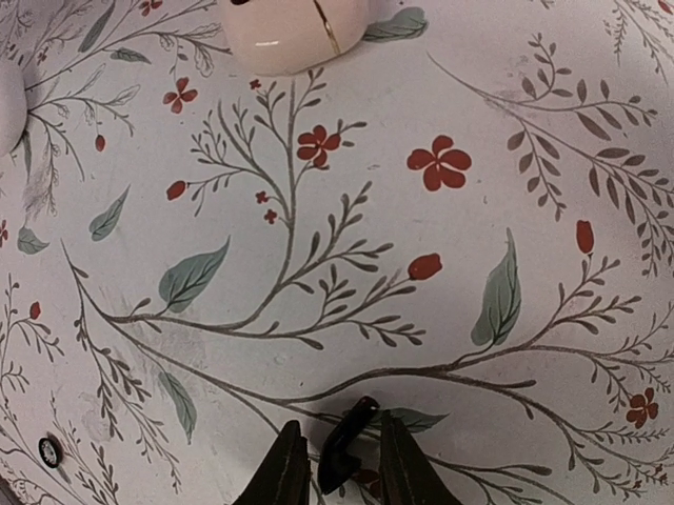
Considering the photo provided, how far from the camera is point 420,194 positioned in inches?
3.81

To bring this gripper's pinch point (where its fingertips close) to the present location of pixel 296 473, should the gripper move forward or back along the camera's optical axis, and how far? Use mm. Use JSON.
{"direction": "back", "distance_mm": 27}

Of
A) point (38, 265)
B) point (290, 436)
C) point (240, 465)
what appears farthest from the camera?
point (38, 265)

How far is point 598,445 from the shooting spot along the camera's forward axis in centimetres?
8.2

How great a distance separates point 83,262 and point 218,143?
74 millimetres

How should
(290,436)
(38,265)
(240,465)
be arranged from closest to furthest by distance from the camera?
1. (290,436)
2. (240,465)
3. (38,265)

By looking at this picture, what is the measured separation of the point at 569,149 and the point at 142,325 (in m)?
0.150

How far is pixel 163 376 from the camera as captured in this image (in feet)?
0.357

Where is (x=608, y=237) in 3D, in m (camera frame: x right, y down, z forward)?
(0.080, -0.004, 0.086)

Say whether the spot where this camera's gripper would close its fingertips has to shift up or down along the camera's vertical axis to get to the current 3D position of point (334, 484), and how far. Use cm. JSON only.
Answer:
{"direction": "down", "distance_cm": 2.0}

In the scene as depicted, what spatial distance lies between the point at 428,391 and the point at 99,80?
17.7cm

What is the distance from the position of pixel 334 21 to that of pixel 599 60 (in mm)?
89

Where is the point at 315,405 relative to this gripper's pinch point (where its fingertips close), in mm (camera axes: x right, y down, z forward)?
(-8, -7, 6)

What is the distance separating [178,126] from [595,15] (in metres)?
0.157

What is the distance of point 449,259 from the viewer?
94mm

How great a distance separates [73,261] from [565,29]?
20.4 centimetres

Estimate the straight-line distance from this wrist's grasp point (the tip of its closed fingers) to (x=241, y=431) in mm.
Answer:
34

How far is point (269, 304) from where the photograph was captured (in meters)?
0.103

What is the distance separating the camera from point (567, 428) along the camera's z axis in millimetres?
85

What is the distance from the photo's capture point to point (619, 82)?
0.281ft

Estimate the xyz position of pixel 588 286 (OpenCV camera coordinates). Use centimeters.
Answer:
(7.2, 1.1, 8.6)

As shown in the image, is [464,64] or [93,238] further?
[93,238]

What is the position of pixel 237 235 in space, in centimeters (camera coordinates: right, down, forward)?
(-3.1, -0.5, 10.6)

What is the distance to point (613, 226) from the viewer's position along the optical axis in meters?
0.085

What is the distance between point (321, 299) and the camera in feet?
0.329

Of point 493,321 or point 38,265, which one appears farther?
point 38,265

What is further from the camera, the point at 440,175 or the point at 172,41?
the point at 172,41
